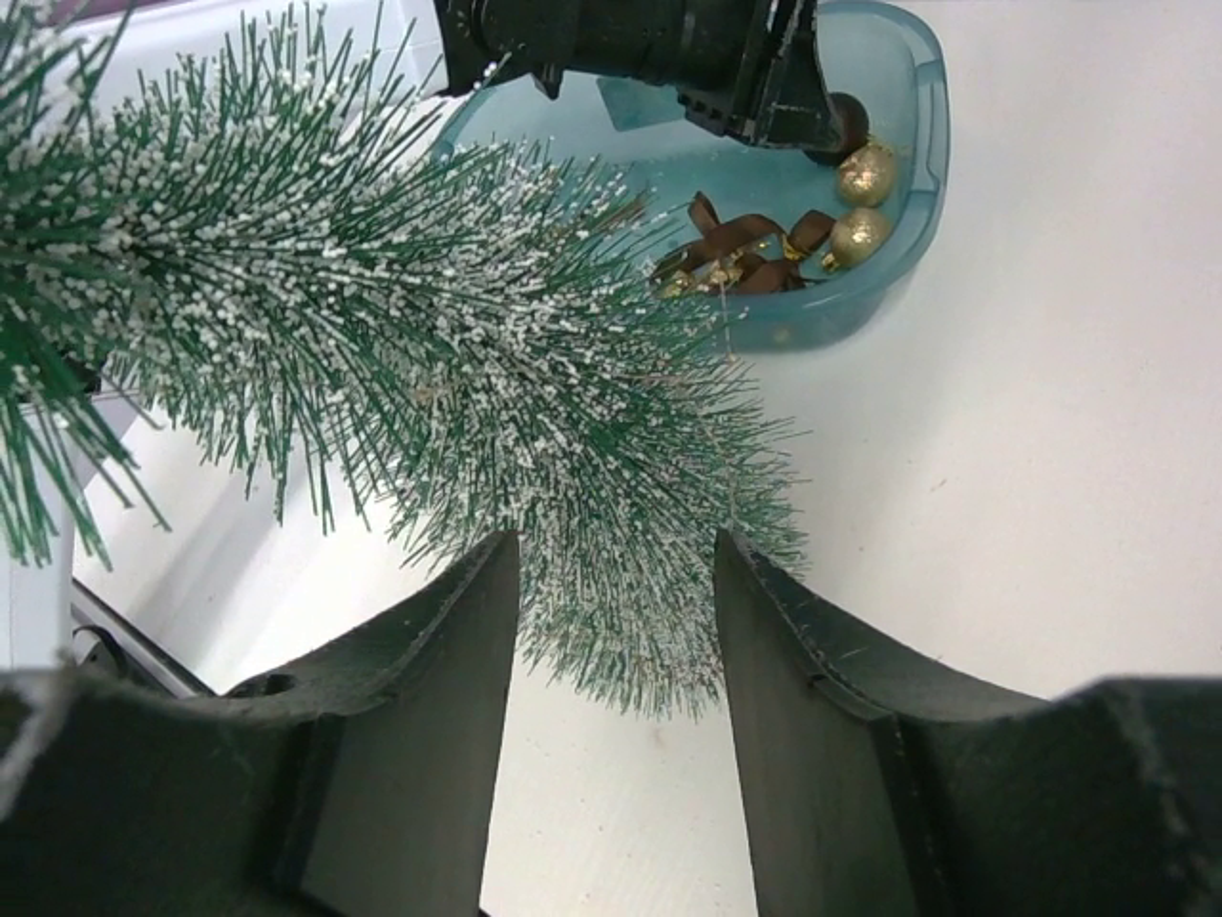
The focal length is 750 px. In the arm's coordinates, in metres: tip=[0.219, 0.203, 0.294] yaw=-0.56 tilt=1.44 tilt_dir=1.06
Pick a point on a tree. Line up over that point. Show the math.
Tree: pixel (443, 329)
Where the gripper would land: (825, 764)
Error right in the image ~ -0.013 m
Error up in the image ~ 0.025 m
Image right, in the arm's axes = (cos(yaw), sin(yaw)) = (cos(-0.56), sin(-0.56)) = (0.847, -0.531)
Image up, in the arm's axes = (-sin(yaw), cos(yaw)) = (0.531, 0.847)
Move = error right * image right + error up * image up = -0.013 * (0.847, -0.531) + 0.025 * (0.531, 0.847) = (0.002, 0.028) m
Target = tip + move = (0.219, 0.203) + (0.002, 0.028) = (0.221, 0.231) m
Distance to move = sqrt(0.002**2 + 0.028**2) = 0.028 m
Lined up already (within 0.02 m)? 0.028 >= 0.02, so no
